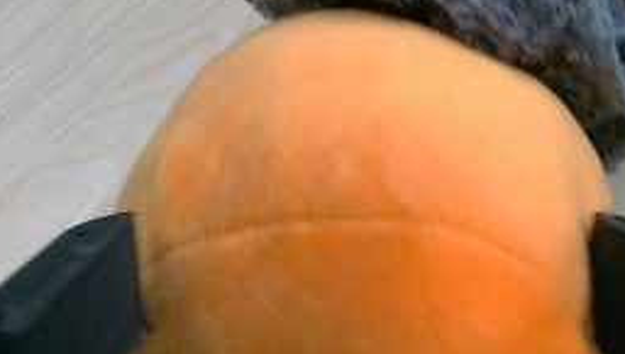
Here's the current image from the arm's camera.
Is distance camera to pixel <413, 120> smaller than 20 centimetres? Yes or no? yes
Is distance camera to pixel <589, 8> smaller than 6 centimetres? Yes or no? no
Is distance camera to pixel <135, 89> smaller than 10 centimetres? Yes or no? no
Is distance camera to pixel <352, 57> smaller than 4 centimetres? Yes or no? no
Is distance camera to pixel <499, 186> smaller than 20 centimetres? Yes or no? yes
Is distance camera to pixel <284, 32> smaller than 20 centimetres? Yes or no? yes
